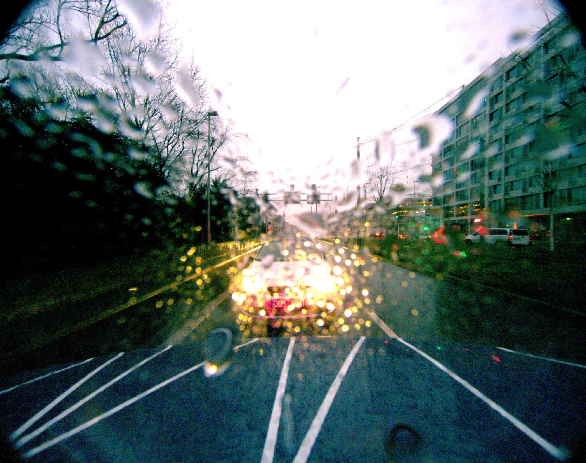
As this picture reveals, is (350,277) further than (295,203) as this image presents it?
No

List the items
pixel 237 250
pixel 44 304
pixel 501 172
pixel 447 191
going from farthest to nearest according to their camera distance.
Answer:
pixel 447 191 > pixel 501 172 > pixel 237 250 > pixel 44 304

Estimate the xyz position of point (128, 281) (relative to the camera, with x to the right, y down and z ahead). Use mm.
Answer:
(-4597, 1314, 5724)

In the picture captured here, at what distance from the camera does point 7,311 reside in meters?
3.30

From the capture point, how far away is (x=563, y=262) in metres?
9.11

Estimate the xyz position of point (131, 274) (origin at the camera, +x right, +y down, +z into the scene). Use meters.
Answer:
(-4.59, 1.15, 5.79)

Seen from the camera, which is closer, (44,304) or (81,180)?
(44,304)

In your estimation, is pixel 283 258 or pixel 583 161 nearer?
pixel 283 258

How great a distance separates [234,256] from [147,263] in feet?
23.8

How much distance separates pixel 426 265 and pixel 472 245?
14.7m

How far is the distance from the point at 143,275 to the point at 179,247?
6.43m

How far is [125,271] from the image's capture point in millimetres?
5616

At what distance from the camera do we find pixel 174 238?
1422 cm

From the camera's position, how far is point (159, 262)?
7040 mm

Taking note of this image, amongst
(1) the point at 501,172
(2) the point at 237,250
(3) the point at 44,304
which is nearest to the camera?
(3) the point at 44,304

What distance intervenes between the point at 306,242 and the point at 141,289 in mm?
5042

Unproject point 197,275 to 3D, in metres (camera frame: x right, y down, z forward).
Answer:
(-3.75, 1.59, 7.94)

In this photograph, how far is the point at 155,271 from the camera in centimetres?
679

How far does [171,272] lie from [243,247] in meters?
10.8

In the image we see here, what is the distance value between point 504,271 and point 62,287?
1248cm

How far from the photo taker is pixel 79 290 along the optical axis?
4.41 m

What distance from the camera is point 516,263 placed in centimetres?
862

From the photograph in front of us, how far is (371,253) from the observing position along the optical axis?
13047 mm
